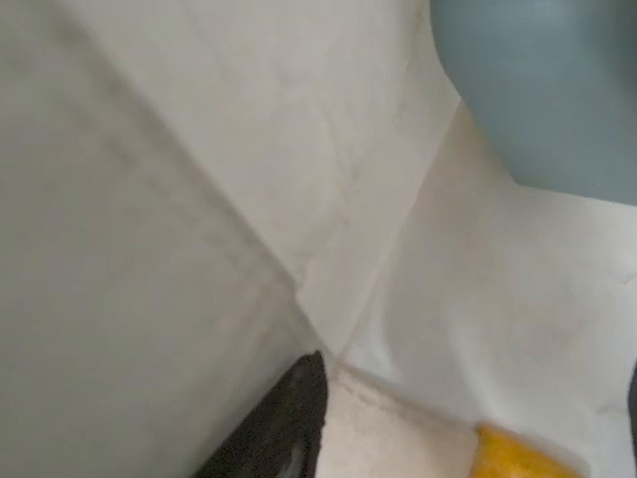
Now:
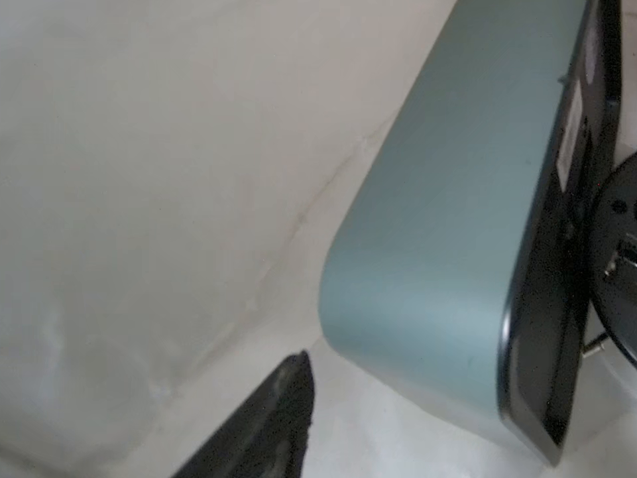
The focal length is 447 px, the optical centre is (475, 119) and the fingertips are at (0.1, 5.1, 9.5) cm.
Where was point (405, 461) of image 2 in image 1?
[525, 251]
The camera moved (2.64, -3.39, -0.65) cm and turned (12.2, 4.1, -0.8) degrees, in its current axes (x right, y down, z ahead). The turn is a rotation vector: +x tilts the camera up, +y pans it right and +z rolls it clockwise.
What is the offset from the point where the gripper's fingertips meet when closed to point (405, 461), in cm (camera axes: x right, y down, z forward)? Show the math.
In image 1: (525, 251)
Lens distortion: small, but non-square pixels can throw off triangulation
Depth by eye ≈ 16.0 cm
Right of the camera ≈ -2.5 cm
Down from the camera ≈ 11.4 cm
Offset = (right, down, depth) - fingertips = (-2.5, 11.4, 16.0) - (0.1, 5.1, 9.5) = (-2.6, 6.3, 6.5) cm
Is that point where the fingertips would close? no
